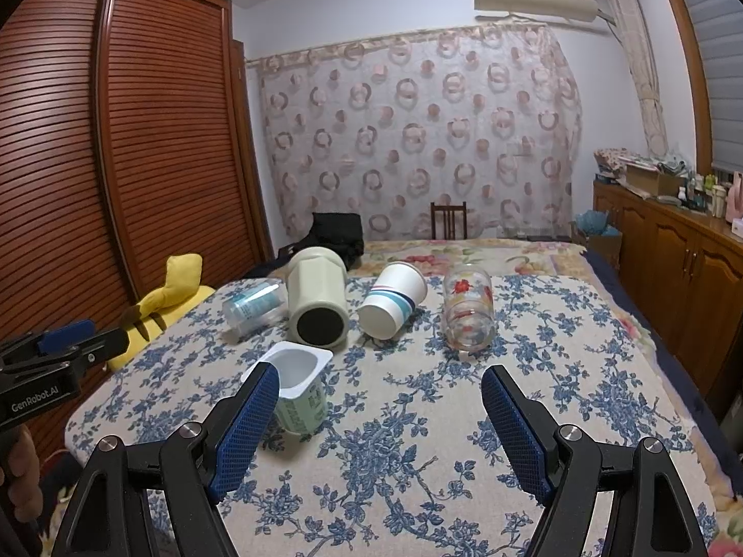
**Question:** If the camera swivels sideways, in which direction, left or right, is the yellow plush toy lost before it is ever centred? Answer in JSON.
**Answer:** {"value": "right"}

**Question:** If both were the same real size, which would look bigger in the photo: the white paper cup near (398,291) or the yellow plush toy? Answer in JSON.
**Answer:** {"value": "the white paper cup"}

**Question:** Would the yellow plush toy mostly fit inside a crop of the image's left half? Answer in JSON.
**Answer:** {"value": "yes"}

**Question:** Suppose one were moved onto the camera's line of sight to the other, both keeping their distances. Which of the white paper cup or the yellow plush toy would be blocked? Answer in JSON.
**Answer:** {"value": "the yellow plush toy"}

